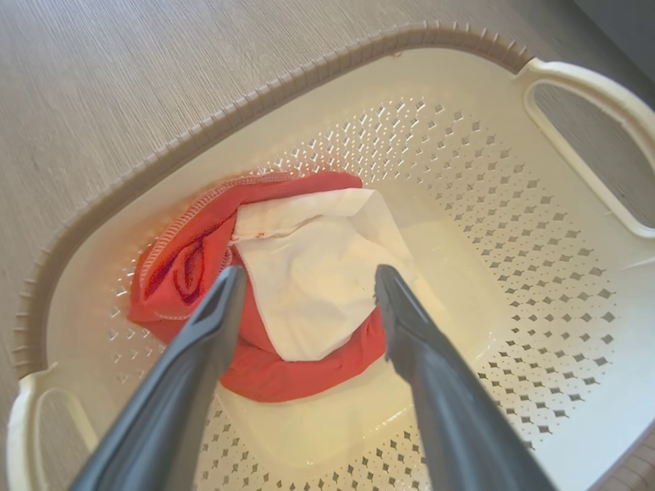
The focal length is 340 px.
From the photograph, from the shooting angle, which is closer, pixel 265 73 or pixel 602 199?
pixel 602 199

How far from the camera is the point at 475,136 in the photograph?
0.20 m

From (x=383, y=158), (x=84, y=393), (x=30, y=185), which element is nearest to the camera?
(x=84, y=393)

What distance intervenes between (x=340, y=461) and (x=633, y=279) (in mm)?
227

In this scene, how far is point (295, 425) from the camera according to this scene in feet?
0.88

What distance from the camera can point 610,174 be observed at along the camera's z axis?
0.32 metres

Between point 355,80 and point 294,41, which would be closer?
point 355,80

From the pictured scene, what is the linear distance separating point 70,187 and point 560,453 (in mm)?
446

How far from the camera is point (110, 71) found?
359 millimetres

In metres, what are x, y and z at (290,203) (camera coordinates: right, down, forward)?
(-0.024, -0.026, 0.211)

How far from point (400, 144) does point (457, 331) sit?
0.16 metres

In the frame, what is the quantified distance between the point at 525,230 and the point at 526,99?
85mm

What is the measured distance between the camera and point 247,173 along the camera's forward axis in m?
0.19

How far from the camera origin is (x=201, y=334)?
77mm

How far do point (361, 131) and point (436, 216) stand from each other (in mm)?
114

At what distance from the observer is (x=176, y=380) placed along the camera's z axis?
0.221ft

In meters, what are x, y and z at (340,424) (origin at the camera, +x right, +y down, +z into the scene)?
(0.010, 0.142, 0.268)

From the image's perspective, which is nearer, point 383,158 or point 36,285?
point 36,285

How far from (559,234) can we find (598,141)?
21.7cm

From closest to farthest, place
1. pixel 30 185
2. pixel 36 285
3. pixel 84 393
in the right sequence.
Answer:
pixel 36 285, pixel 84 393, pixel 30 185

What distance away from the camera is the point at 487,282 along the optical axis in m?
0.27

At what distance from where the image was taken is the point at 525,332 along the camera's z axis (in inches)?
9.70

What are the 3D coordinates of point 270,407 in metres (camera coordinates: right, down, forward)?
(-0.046, 0.130, 0.272)
